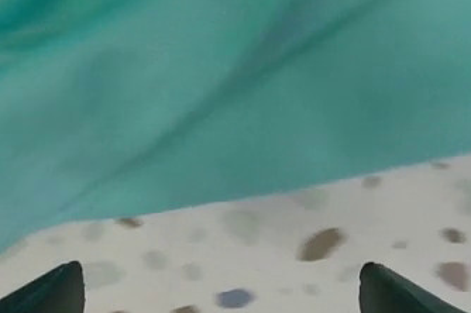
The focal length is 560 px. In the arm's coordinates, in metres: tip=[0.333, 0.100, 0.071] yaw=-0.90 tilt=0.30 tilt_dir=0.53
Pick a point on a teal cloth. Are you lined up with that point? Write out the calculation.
Teal cloth: at (11, 50)
Going straight down, the gripper lands at: (214, 164)
Gap right in the picture ~ -0.063 m
Gap up in the picture ~ 0.045 m
Picture right, in the arm's axes = (cos(yaw), sin(yaw)) = (cos(-0.90), sin(-0.90)) = (0.622, -0.783)
Picture up, in the arm's axes = (-sin(yaw), cos(yaw)) = (0.783, 0.622)
Move = gap right * picture right + gap up * picture up = -0.063 * (0.622, -0.783) + 0.045 * (0.783, 0.622) = (-0.004, 0.077) m
Target = tip + move = (0.333, 0.100) + (-0.004, 0.077) = (0.329, 0.177) m
Length of the move = sqrt((-0.004)**2 + 0.077**2) = 0.077 m
Lined up (within 0.02 m)? 0.077 >= 0.02, so no
